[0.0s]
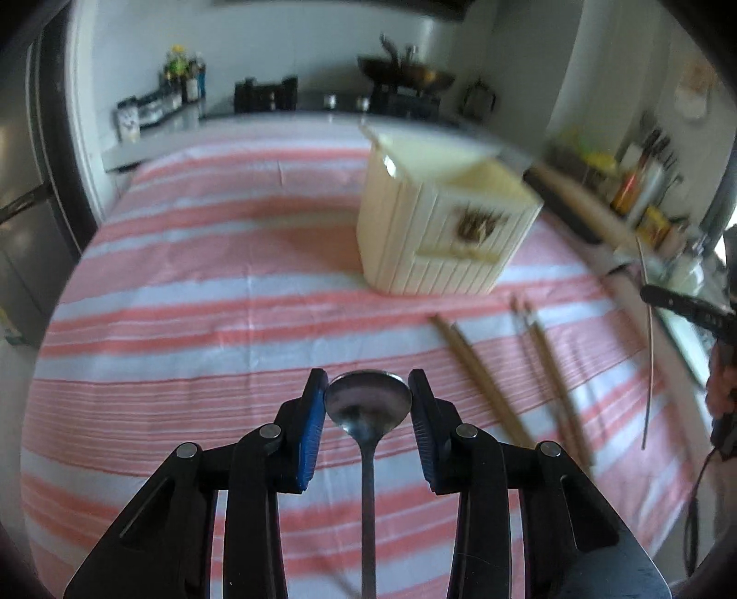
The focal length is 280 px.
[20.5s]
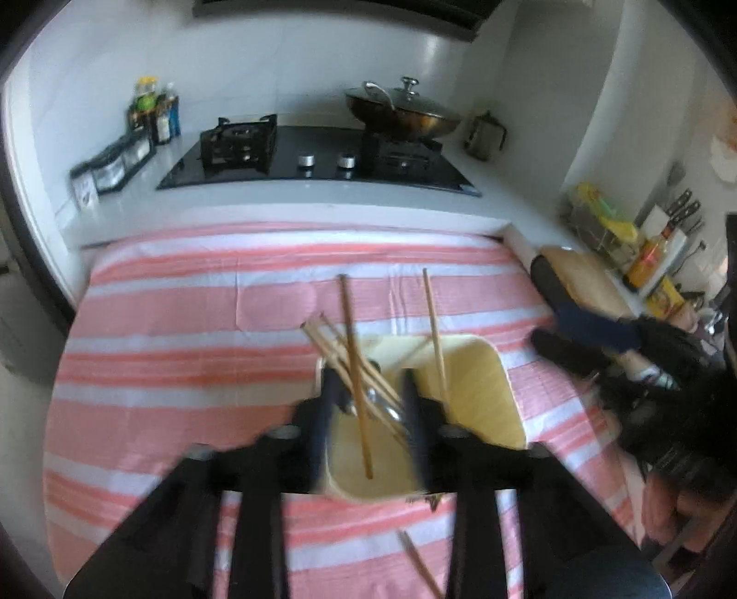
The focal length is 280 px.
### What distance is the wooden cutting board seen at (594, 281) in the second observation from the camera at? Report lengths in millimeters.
464 mm

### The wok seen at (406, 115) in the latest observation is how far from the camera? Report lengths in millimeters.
528 mm

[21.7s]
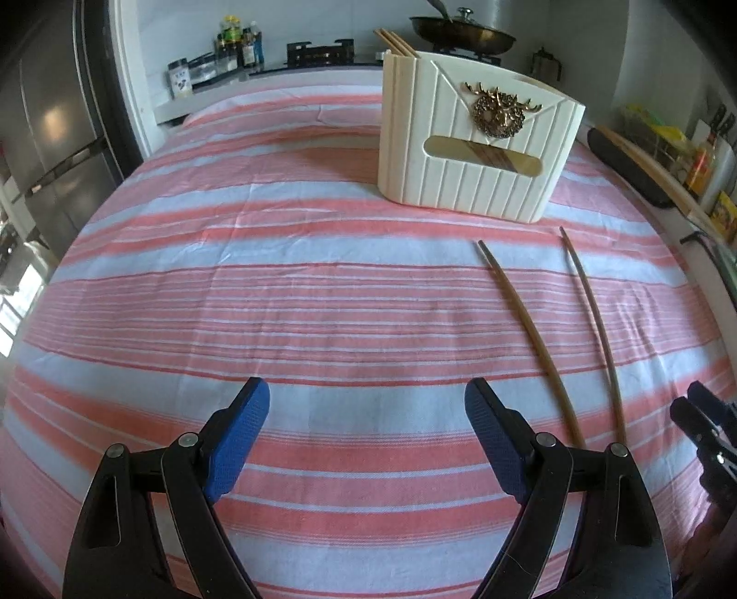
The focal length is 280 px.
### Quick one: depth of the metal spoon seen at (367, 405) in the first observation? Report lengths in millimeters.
104 mm

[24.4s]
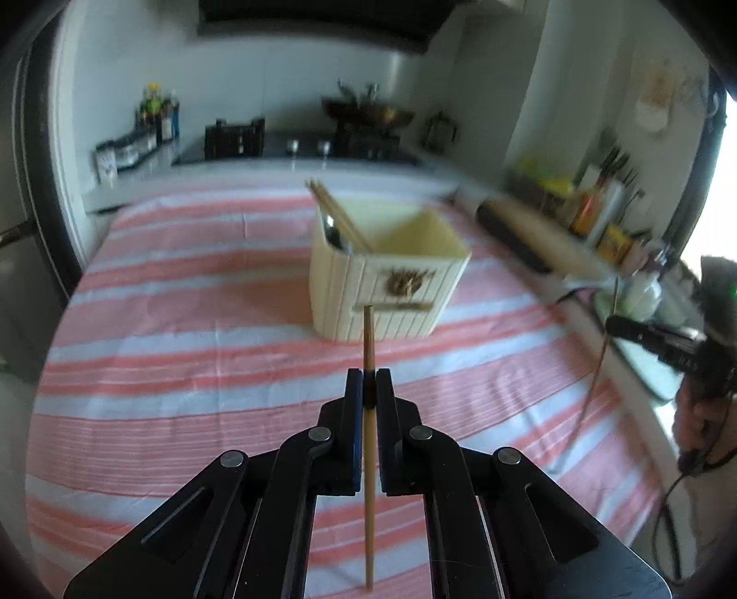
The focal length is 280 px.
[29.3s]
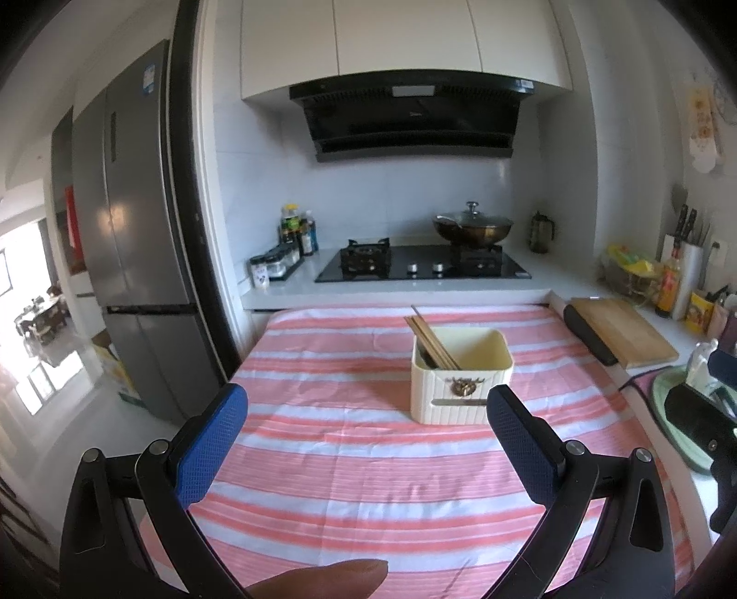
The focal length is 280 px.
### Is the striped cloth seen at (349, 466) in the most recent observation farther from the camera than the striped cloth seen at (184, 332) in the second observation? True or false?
True

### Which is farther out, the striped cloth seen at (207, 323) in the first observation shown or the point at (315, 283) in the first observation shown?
The point at (315, 283) in the first observation shown

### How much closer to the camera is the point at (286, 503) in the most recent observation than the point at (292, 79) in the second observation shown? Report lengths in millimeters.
364 mm

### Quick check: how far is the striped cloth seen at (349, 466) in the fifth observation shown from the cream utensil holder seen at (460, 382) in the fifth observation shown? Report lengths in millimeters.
214 mm

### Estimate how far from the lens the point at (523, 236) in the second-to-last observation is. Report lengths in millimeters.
548 mm

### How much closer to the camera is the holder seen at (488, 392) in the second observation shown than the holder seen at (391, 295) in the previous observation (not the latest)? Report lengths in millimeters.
62 mm

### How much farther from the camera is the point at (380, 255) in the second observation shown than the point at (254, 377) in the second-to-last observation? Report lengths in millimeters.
206 mm

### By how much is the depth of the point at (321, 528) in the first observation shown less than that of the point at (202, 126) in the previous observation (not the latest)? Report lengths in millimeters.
684 mm

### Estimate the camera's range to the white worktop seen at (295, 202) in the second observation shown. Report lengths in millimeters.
461 mm

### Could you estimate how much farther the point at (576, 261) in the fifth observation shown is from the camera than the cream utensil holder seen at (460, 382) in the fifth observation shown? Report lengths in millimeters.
490 mm

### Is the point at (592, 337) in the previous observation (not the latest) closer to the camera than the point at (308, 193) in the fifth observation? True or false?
True

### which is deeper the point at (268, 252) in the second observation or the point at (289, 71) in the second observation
The point at (289, 71) in the second observation

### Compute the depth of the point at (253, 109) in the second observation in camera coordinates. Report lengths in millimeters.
737 mm

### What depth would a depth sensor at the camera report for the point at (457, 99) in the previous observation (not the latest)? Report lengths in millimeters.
942 mm

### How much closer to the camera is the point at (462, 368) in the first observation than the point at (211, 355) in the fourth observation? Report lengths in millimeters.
37 mm

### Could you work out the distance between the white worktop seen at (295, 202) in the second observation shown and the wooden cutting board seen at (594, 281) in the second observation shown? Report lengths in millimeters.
624 mm

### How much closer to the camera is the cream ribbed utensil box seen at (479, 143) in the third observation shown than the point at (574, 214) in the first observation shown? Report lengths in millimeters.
275 mm

